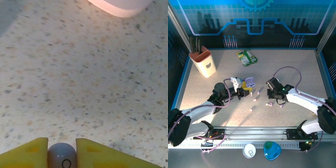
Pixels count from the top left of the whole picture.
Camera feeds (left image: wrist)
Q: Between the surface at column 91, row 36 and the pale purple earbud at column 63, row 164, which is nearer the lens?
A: The pale purple earbud at column 63, row 164 is in front.
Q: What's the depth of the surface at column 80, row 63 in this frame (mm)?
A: I'd estimate 162 millimetres.
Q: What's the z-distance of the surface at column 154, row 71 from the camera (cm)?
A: Around 16.3 centimetres.
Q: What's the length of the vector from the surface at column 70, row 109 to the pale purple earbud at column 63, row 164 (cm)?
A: Looks like 7.7 centimetres.
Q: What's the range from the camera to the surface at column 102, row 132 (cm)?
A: Maybe 16.4 centimetres.
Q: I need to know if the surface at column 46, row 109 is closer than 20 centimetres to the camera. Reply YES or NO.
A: YES
